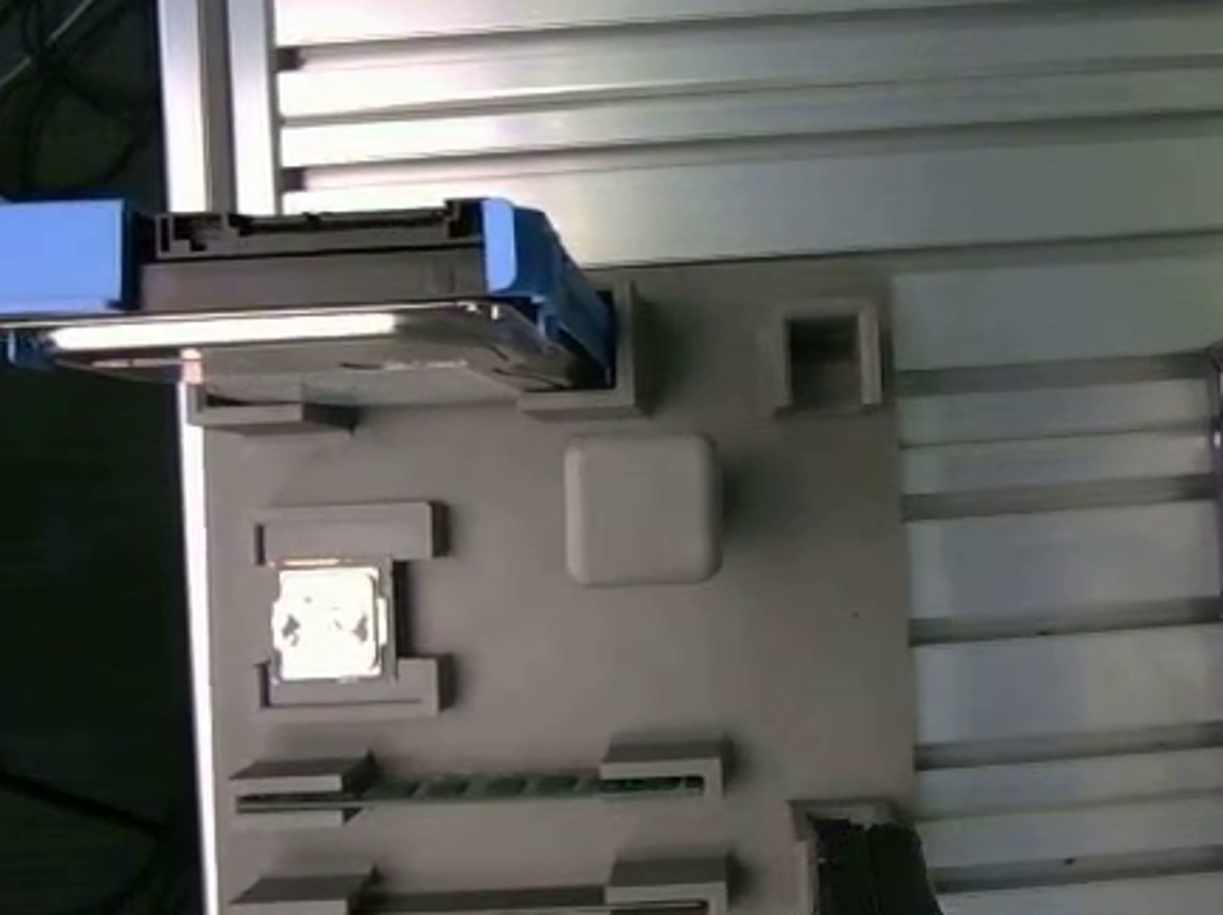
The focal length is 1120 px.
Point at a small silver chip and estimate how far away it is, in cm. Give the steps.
Pixel: (331, 614)
Opposite edges: (272, 624), (388, 624)
Apparent size = 388 - 272 = 116 px
Real size ≈ 3.4 cm
Distance from the camera = focal length * real size / apparent size = 1120 * 3.4 / 116 = 32.8 cm
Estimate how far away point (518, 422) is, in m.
0.347
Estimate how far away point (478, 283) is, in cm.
20.2
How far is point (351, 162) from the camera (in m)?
0.357
